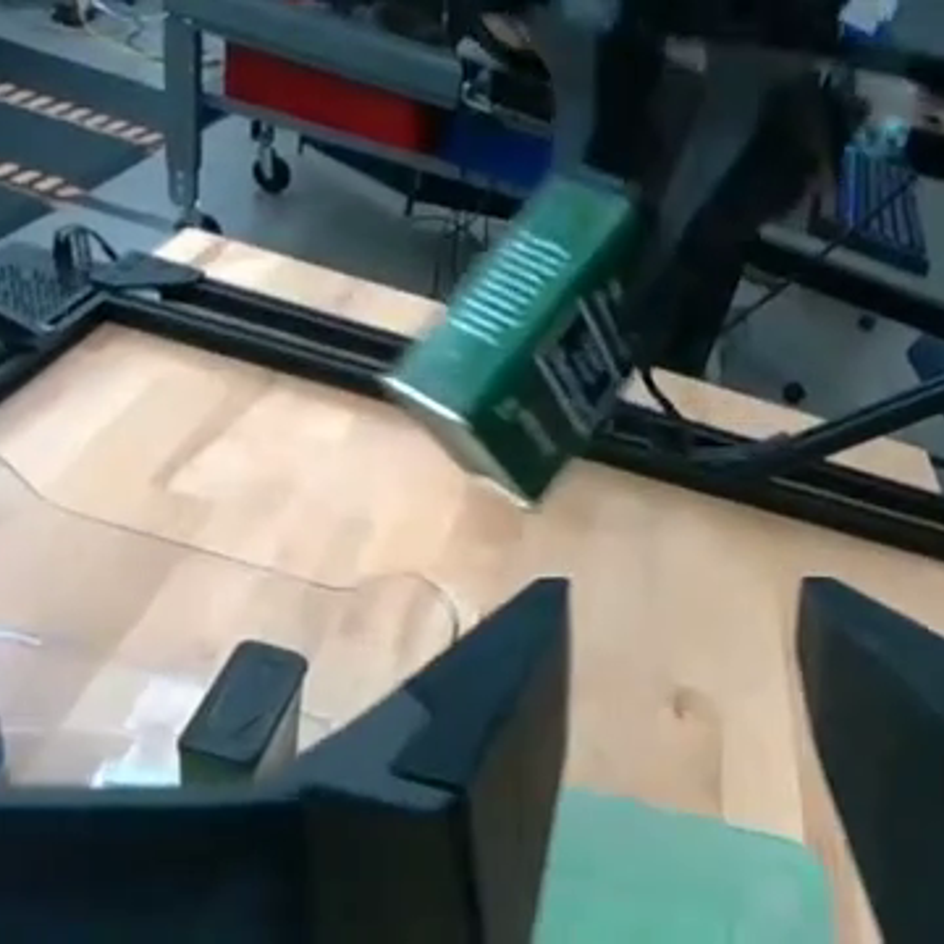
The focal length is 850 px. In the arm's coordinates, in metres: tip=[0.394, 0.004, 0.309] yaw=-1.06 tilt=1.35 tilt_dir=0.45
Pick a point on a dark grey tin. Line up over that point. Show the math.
Dark grey tin: at (239, 714)
Where the gripper would land: below the picture
Gap right in the picture ≈ -0.095 m
Gap up in the picture ≈ 0.145 m
Picture right, in the arm's axes = (cos(yaw), sin(yaw)) = (cos(-1.06), sin(-1.06)) = (0.489, -0.872)
Picture up, in the arm's axes = (-sin(yaw), cos(yaw)) = (0.872, 0.489)
Move = gap right × picture right + gap up × picture up = -0.095 × (0.489, -0.872) + 0.145 × (0.872, 0.489) = (0.080, 0.154) m
Goal = tip + move = (0.394, 0.004) + (0.080, 0.154) = (0.474, 0.158) m
Length of the move = √(0.080² + 0.154²) = 0.174 m
Already lined up (within 0.02 m)? 0.174 ≥ 0.02, so no
